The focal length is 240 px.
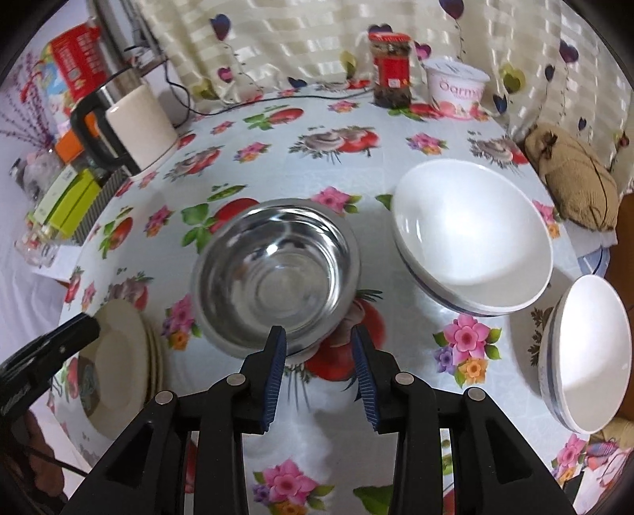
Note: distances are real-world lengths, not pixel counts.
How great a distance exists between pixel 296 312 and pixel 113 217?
434 millimetres

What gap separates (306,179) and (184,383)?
0.798ft

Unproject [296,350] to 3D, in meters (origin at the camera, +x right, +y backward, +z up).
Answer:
(-0.011, -0.138, -0.047)

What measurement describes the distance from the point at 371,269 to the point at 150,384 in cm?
21.0

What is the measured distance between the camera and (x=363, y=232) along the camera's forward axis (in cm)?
21.3

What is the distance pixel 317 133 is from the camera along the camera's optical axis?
31.5cm

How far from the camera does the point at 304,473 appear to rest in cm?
12.7

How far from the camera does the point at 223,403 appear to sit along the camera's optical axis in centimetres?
6.4

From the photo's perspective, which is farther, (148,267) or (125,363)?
(148,267)

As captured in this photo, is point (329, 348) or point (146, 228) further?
point (146, 228)

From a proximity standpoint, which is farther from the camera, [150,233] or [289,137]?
[289,137]

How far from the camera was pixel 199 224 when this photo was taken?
0.866 ft

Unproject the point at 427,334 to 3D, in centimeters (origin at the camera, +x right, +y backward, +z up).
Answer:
(8.1, -16.0, -4.7)

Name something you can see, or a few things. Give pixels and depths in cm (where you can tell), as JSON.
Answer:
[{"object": "jar", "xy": [392, 71], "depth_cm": 26.5}, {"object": "white tub", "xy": [456, 87], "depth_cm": 24.2}, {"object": "smaller white bowl", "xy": [591, 357]}, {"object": "large white bowl", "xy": [472, 234], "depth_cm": 15.1}, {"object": "brown pouch", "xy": [575, 182]}, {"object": "steel bowl", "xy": [277, 269], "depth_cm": 21.0}]

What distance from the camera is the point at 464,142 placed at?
258 millimetres

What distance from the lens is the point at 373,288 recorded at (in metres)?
0.19

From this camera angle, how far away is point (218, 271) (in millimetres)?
190

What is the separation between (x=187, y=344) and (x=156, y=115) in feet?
1.48
